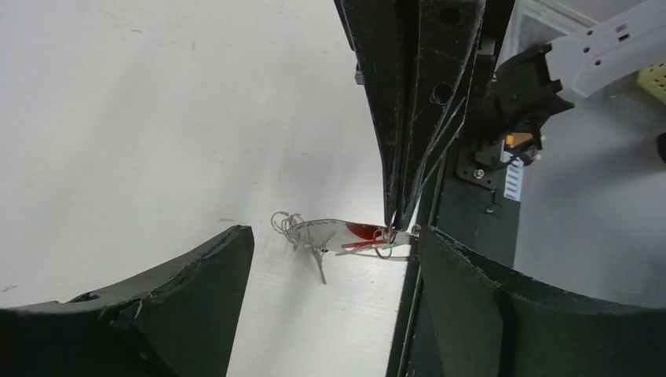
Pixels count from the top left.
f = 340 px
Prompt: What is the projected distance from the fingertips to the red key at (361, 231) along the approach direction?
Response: 3.4 centimetres.

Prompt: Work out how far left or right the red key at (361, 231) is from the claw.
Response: Right: 1.6 centimetres.

